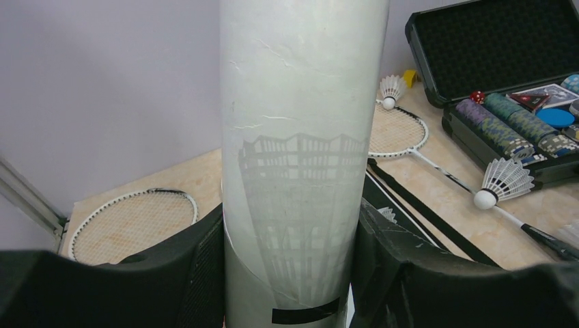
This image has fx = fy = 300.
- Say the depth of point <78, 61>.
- 19.3 in.
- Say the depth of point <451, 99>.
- 22.6 in.
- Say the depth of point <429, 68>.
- 23.4 in.
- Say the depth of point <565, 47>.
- 23.2 in.
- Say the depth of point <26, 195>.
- 21.9 in.
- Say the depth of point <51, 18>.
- 17.7 in.
